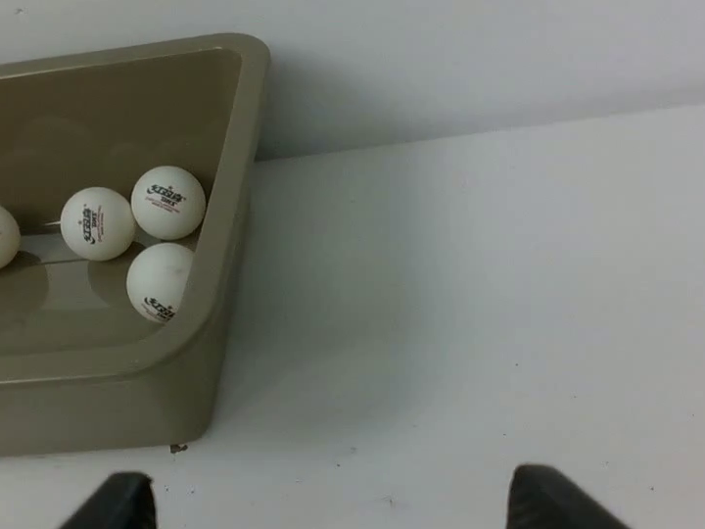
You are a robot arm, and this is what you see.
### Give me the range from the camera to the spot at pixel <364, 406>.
0.394 metres

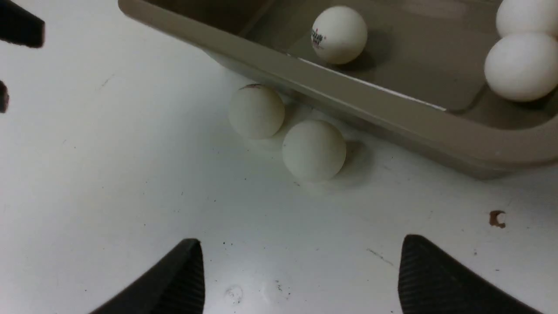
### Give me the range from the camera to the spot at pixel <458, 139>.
0.152 metres

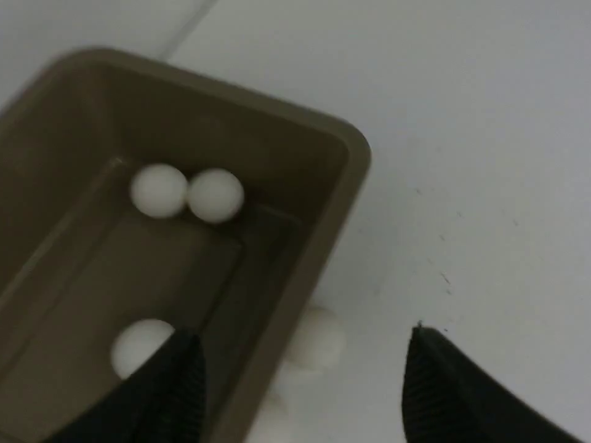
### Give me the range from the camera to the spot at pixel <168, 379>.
0.092 metres

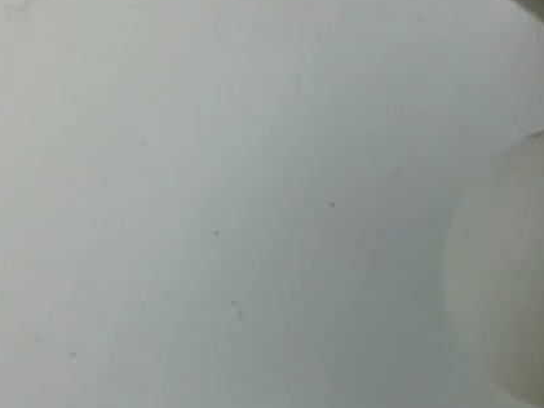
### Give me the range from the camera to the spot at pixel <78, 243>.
0.243 metres

